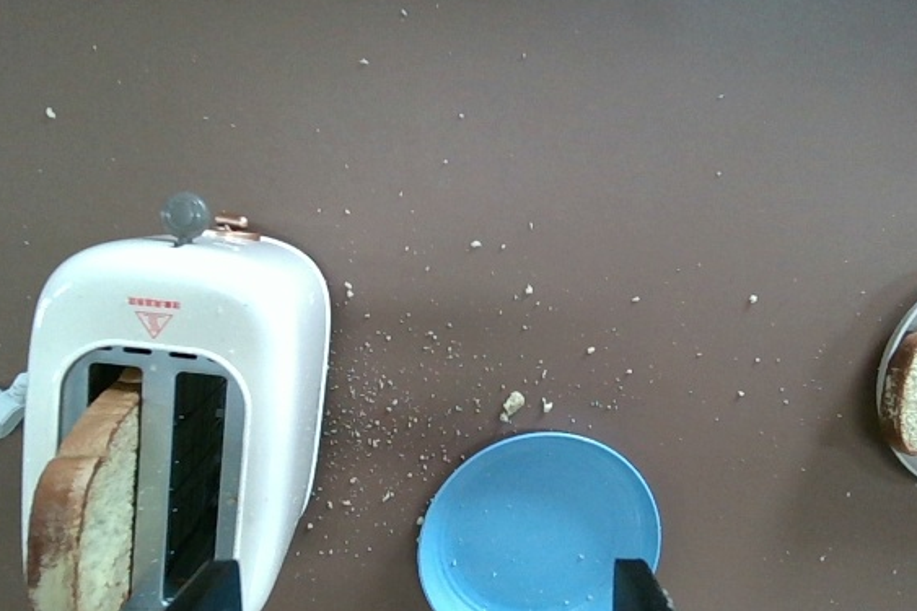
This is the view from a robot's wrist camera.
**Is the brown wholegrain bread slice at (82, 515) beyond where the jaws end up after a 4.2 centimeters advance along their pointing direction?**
Yes.

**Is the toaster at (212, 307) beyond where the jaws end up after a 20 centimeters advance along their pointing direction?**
No.

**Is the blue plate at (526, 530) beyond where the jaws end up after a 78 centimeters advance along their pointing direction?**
No.

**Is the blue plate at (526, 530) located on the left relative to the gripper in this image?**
No.

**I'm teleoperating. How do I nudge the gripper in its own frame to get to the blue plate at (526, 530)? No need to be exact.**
Right: 6 centimeters / down: 13 centimeters / forward: 34 centimeters.

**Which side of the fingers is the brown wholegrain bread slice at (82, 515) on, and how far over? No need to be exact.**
Left: 15 centimeters.

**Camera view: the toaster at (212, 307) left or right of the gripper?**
Left.

